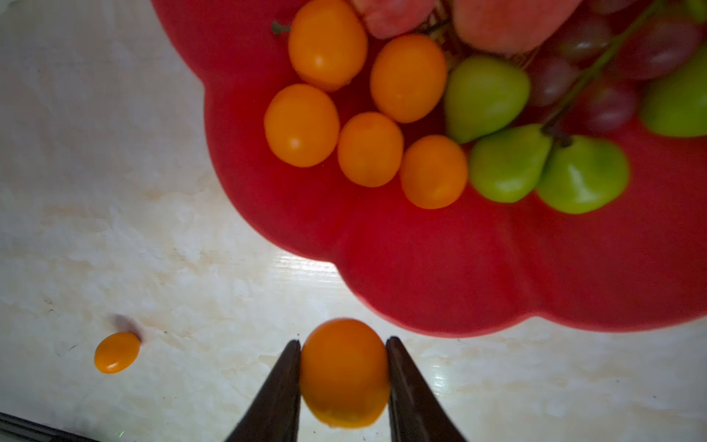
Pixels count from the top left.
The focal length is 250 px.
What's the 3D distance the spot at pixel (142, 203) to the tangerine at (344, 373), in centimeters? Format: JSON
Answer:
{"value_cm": 19.9}
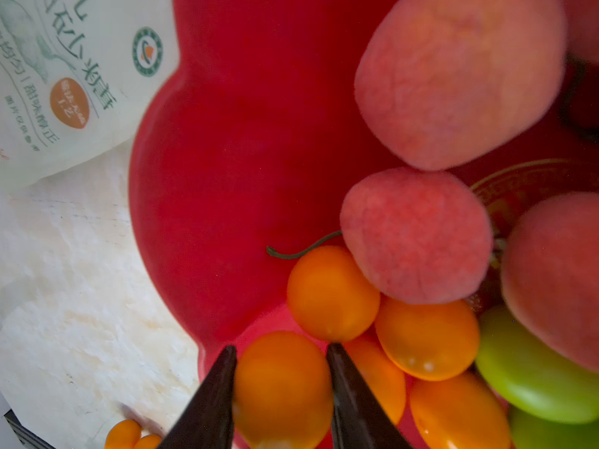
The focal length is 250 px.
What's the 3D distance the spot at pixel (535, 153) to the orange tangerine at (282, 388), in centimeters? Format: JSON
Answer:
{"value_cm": 10.0}
